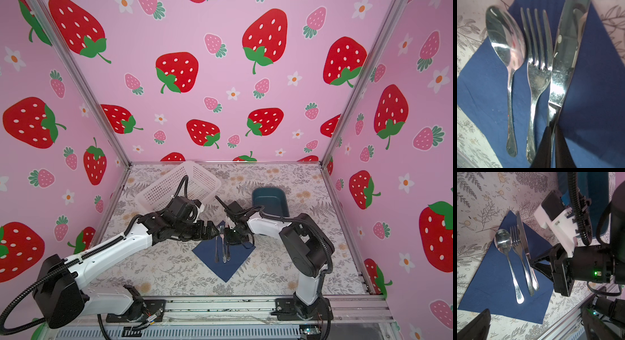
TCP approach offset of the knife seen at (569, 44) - 7 mm
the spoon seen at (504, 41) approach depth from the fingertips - 18 mm
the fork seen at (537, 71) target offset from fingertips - left 11 mm / up 50 mm / forward 15 mm
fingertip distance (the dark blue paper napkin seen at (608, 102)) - 54 mm
